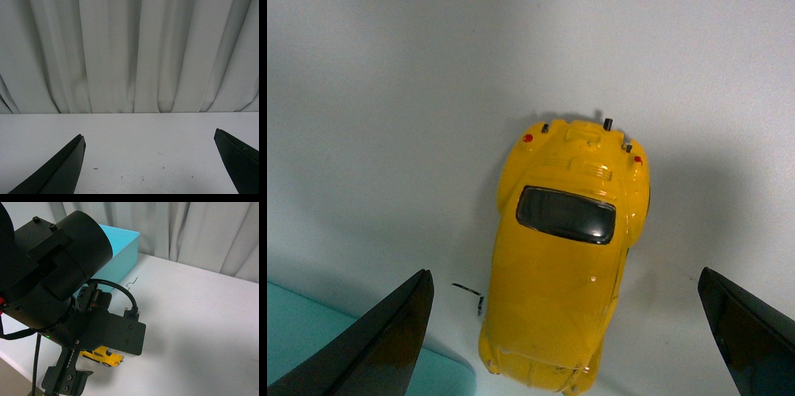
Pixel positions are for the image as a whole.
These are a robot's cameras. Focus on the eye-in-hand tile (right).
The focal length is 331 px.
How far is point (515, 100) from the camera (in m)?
0.108
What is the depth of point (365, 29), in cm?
11.5
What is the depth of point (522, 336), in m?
0.094
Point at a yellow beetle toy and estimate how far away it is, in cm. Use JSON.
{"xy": [565, 264], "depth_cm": 8.5}
